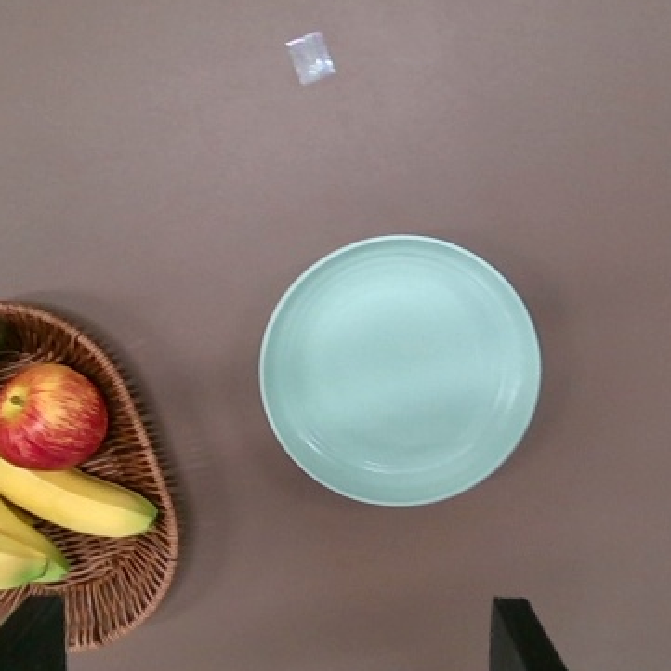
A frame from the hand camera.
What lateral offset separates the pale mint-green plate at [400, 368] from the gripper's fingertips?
For the pale mint-green plate at [400, 368]: 6.5 cm right.
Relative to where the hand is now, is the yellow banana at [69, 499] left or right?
Hmm, left.
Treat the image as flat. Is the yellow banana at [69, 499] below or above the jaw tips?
In the image, the yellow banana at [69, 499] is above the jaw tips.
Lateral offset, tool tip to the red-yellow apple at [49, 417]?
Close to 17.3 cm left.
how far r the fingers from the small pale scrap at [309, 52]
roughly 41.6 cm
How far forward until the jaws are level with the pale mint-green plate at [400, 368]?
Close to 37.0 cm.
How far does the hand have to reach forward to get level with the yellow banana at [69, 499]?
Estimated 34.1 cm.
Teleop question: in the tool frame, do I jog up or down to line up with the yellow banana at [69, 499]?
In the gripper frame, pointing straight at the yellow banana at [69, 499] requires the gripper to move down.
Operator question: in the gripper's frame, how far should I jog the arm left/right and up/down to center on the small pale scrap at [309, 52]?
The alignment correction needed for the small pale scrap at [309, 52] in the gripper frame is 0.1 cm left and 22.9 cm up.
